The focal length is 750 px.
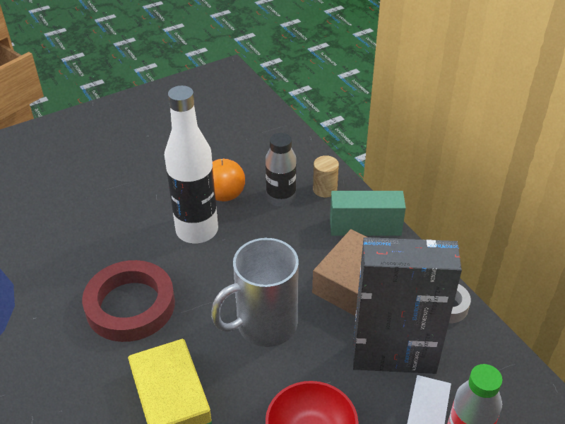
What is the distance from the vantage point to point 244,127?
4.018 feet

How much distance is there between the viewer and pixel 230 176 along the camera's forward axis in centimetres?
106.1

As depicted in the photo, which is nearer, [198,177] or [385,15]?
[198,177]

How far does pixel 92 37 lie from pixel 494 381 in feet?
7.85

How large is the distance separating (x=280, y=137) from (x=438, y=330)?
35.9 cm

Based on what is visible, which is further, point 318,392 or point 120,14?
point 120,14

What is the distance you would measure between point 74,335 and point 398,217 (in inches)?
17.73

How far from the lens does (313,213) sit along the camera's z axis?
3.543 feet

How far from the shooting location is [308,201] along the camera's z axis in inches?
43.27

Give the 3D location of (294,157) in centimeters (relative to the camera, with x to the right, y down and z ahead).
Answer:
(1.7, -7.6, 104.9)

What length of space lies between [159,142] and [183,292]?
1.043ft

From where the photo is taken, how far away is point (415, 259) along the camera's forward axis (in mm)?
765

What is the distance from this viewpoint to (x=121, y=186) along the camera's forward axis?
1.12m

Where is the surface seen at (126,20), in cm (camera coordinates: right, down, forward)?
(-59.9, -73.4, 287.0)

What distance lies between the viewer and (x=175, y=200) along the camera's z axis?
992 millimetres

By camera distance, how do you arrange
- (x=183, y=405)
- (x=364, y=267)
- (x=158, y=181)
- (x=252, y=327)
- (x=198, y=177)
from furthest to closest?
1. (x=158, y=181)
2. (x=198, y=177)
3. (x=252, y=327)
4. (x=183, y=405)
5. (x=364, y=267)

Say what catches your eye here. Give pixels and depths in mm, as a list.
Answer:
- mug [263, 303]: 856 mm

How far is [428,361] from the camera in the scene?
0.87m
